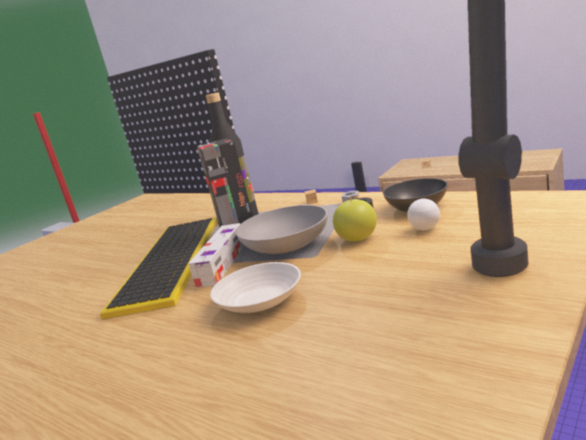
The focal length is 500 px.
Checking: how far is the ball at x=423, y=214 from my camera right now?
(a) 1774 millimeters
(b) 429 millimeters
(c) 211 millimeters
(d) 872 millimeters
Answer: (d)
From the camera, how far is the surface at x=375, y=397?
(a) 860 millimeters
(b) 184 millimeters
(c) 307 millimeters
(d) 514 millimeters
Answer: (d)
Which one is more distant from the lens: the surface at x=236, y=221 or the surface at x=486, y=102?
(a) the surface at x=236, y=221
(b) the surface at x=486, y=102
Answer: (a)
